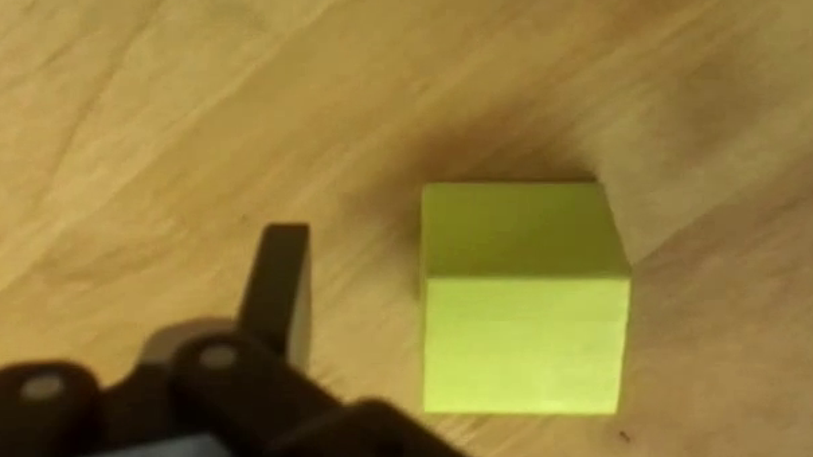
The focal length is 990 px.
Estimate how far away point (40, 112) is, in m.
0.181
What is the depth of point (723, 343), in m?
0.200
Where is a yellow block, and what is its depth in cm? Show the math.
Pixel: (524, 340)
Opposite edges: (525, 183), (525, 414)
Span in pixels = 414 − 183 = 231 px
Physical span ≈ 4.1 cm
Distance from the camera = focal length × physical span / span in pixels = 990 × 4.1 / 231 = 17.6 cm
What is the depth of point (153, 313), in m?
0.198
